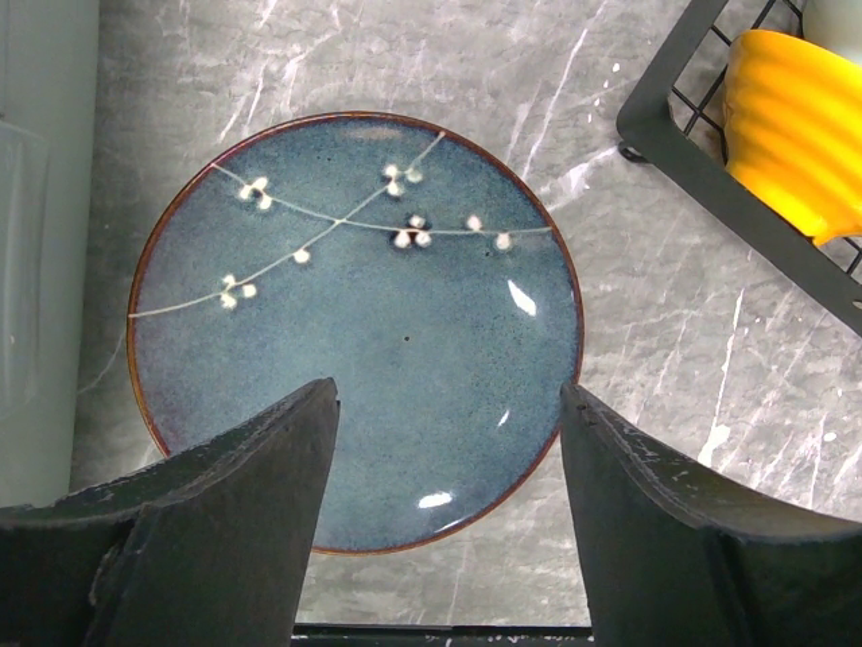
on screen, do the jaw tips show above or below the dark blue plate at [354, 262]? Below.
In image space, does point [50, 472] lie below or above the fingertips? Below.
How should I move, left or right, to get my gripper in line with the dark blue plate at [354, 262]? Left.
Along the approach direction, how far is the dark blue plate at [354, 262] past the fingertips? 12.4 cm.
